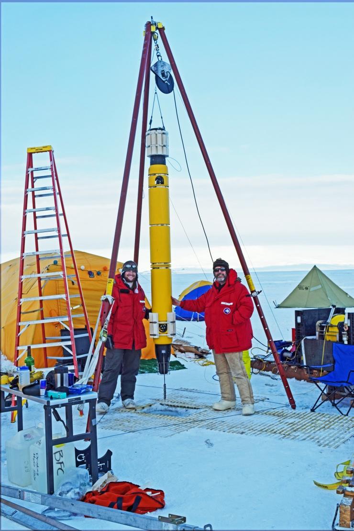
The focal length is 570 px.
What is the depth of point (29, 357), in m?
5.914
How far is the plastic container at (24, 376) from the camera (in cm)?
544.5
